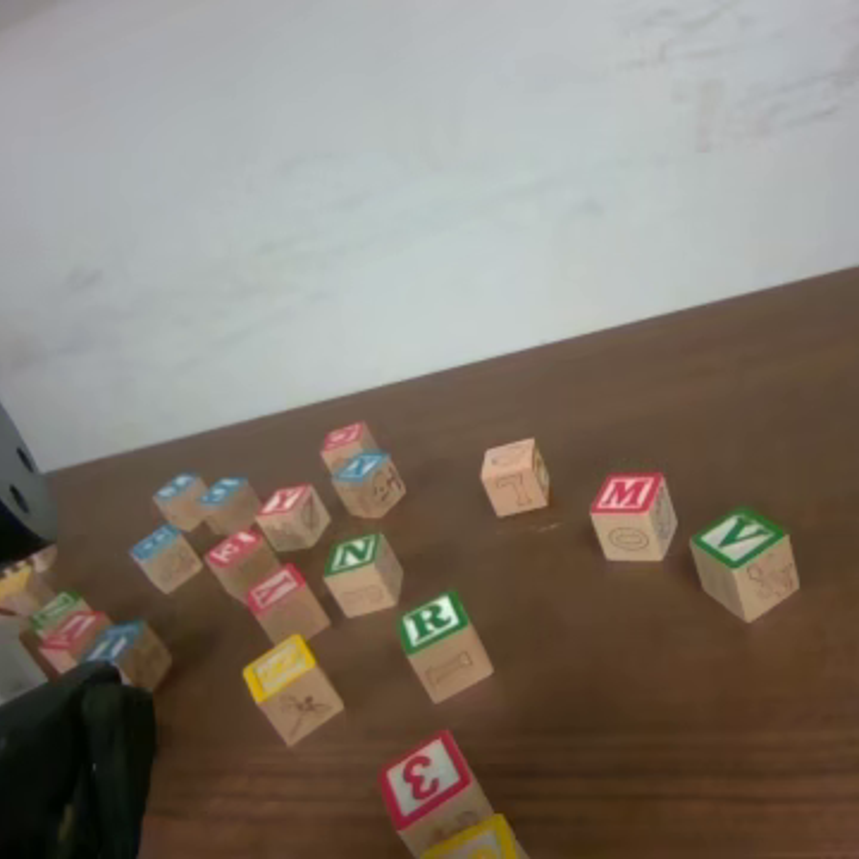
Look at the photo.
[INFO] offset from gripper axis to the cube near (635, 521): 2 in to the right, then 5 in down
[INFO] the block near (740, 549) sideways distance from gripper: 4 in to the right
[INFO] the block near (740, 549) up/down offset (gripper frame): 4 in down
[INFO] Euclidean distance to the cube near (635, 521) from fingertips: 11 in
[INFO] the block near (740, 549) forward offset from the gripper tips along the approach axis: 8 in
